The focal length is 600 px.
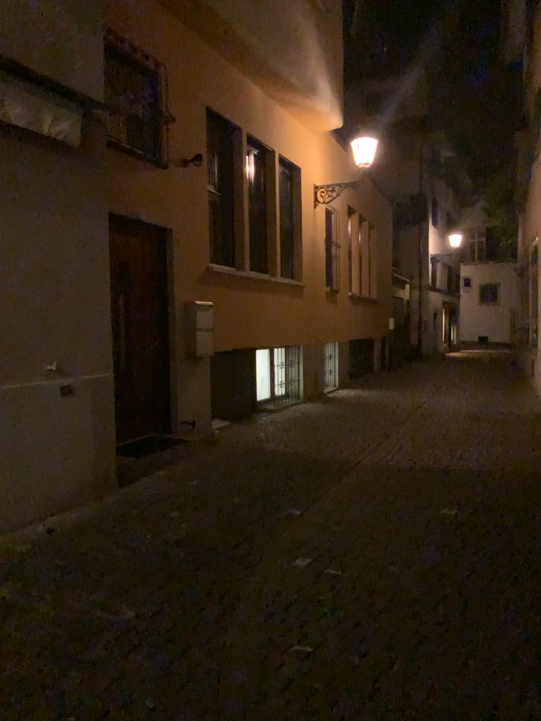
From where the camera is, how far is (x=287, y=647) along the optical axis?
2.69 metres

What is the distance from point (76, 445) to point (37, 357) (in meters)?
0.78

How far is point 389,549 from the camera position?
12.3 ft

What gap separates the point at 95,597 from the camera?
312cm

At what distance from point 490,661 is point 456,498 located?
217 cm

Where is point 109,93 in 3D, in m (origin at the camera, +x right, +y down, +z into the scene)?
(-1.32, -2.14, 4.93)

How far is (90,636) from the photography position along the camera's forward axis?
9.07 feet

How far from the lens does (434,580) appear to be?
329cm

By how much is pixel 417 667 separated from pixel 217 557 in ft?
4.92

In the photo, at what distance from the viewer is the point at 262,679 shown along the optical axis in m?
2.47

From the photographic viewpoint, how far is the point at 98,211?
480cm

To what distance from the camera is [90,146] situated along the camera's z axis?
4.62m

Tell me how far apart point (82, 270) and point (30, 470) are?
1.55 m

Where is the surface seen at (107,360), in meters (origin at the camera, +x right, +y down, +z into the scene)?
(-1.35, 0.07, 4.98)

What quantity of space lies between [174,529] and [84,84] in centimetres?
337

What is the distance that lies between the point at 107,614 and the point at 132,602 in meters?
0.16

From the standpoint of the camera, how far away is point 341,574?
11.2 ft

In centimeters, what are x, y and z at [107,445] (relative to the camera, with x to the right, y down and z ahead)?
(-135, 77, 497)
